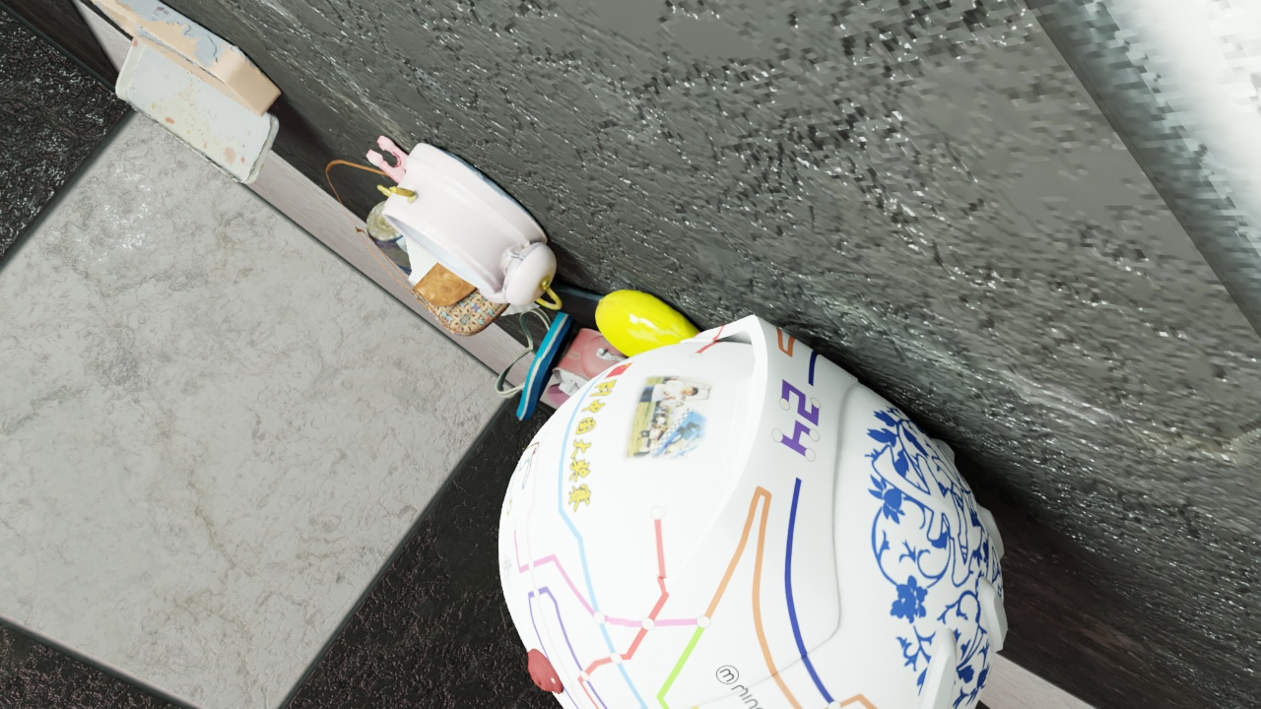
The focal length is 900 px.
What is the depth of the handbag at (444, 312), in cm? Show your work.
Opposite edges: (334, 159), (485, 329)
True size ≈ 19.1 cm
Size in the image = √((485 − 334)² + (329 − 159)²) = 227 px
Depth = focal length × true size / size in the image = 900 × 19.1 / 227 = 75.7 cm
